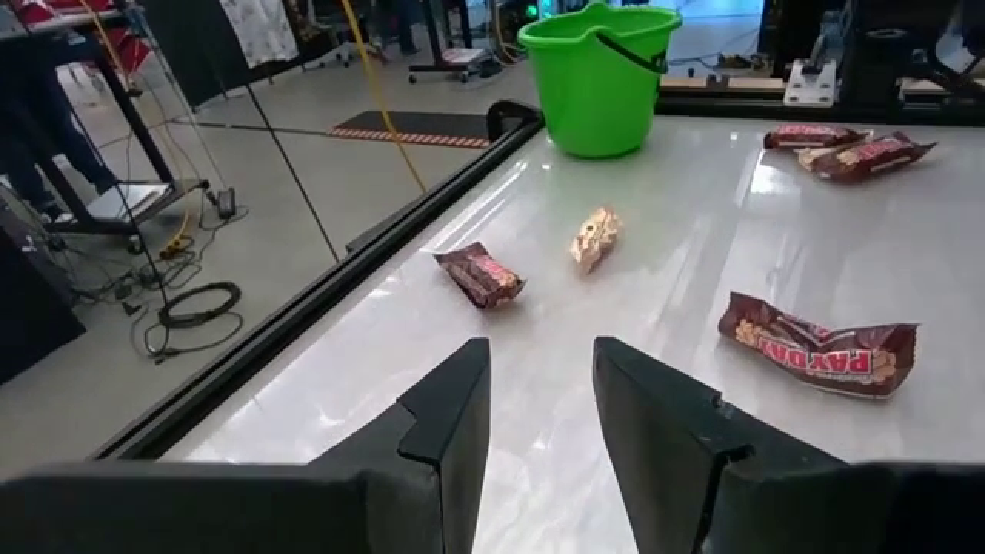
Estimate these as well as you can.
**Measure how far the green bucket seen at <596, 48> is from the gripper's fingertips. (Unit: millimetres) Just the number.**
437

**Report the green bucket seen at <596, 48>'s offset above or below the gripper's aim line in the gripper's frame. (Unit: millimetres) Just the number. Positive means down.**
-102

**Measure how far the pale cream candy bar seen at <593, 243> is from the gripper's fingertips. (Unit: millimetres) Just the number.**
297

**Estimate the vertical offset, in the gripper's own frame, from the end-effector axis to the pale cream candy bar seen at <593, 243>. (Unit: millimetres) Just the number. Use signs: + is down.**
51

